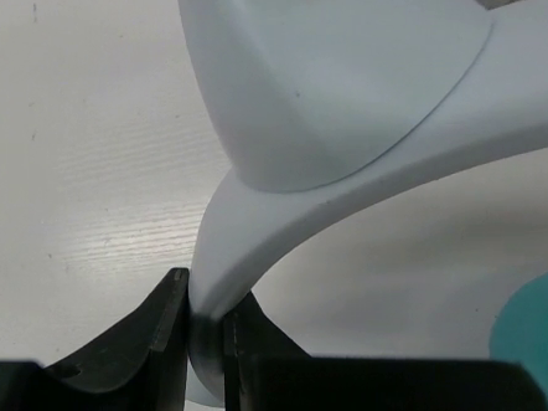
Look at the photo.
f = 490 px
deeper object, pixel (x=232, y=45) vs pixel (x=68, y=311) - pixel (x=68, y=311)
pixel (x=415, y=324) farther than pixel (x=339, y=198) by - 10.4 inches
pixel (x=269, y=26) depth - 2.9 inches
camera range to pixel (x=396, y=159) - 3.0 inches
range to pixel (x=433, y=276) - 13.7 inches
